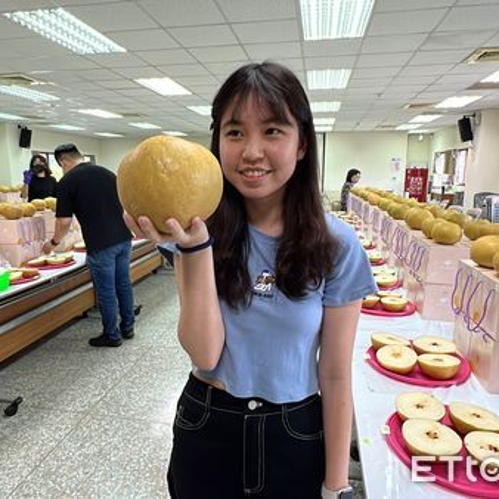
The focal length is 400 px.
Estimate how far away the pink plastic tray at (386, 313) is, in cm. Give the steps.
Edge pixels: (361, 312), (415, 306)
Physical size ≈ 27.5 cm
Apparent size = sqrt((415 - 361)^2 + (312 - 306)^2) = 54 px
Distance from the camera = focal length * physical size / apparent size = 400 * 27.5 / 54 = 203.7 cm
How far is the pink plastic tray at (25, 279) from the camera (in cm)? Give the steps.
Edge pixels: (10, 284), (40, 275)
Physical size ≈ 21.6 cm
Apparent size = sqrt((40 - 10)^2 + (284 - 275)^2) = 31 px
Distance from the camera = focal length * physical size / apparent size = 400 * 21.6 / 31 = 278.7 cm
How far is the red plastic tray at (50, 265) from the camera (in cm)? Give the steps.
Edge pixels: (26, 266), (75, 263)
Physical size ≈ 40.0 cm
Apparent size = sqrt((75 - 26)^2 + (266 - 263)^2) = 49 px
Distance from the camera = focal length * physical size / apparent size = 400 * 40.0 / 49 = 326.5 cm
